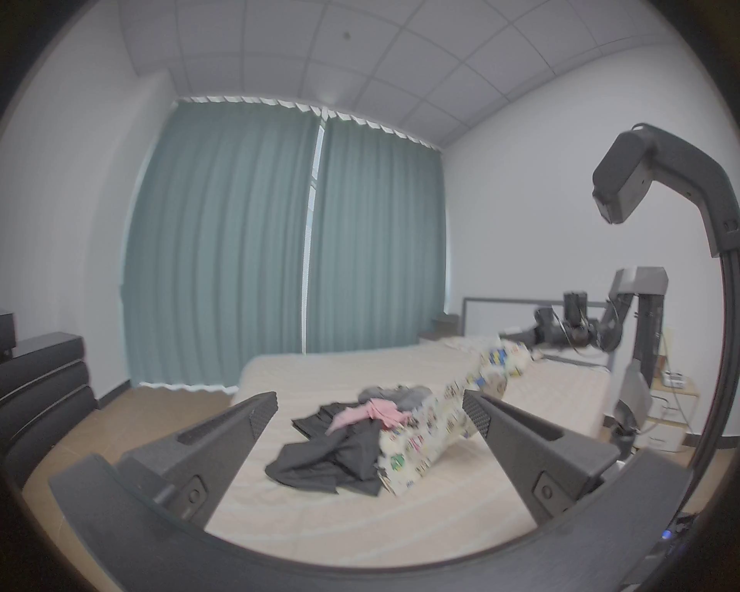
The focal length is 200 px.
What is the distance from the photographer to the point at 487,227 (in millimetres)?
1767

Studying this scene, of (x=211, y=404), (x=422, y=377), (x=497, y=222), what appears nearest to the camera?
(x=422, y=377)

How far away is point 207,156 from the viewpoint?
1.249 m

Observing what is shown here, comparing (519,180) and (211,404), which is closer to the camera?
(211,404)

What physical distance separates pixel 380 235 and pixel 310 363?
1.346 m

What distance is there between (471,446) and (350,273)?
1.573 metres

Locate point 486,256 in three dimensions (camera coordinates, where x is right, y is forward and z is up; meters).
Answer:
(1.168, 1.797, 0.391)

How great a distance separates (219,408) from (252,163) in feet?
6.696

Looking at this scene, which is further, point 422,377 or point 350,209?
point 350,209

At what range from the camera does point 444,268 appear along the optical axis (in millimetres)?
2308

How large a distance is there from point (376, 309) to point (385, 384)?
1016mm

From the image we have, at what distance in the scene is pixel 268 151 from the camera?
1.474m

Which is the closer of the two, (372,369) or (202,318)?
(372,369)

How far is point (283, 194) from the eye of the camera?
1548mm

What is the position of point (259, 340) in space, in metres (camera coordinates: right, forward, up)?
(-0.902, 1.499, -0.371)

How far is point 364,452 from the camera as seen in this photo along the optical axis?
1.362ft

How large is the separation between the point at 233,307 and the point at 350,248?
1136 millimetres

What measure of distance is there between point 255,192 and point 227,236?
1.457 feet

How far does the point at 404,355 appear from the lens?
1.499 m

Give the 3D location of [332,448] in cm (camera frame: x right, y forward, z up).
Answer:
(-9.3, 42.4, -38.6)

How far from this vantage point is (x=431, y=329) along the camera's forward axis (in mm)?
2268

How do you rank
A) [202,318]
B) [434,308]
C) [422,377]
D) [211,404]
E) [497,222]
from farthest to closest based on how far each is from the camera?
[434,308] > [497,222] > [202,318] > [211,404] > [422,377]

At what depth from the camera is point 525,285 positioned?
141.9 centimetres
